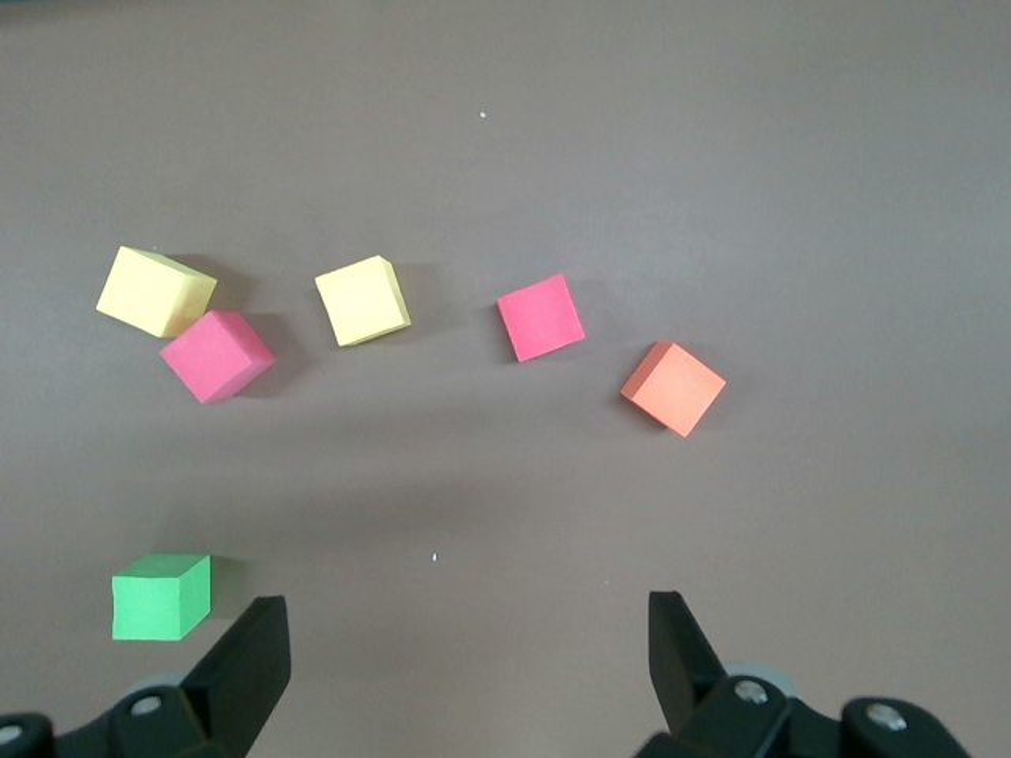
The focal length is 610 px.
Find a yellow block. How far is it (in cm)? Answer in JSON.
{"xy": [152, 292], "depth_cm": 53.0}
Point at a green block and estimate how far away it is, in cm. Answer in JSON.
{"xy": [163, 592], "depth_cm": 54.5}
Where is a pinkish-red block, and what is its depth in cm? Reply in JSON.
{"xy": [218, 354], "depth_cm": 53.6}
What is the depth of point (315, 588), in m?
0.609
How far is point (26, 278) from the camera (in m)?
0.587
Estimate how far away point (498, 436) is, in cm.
59.9
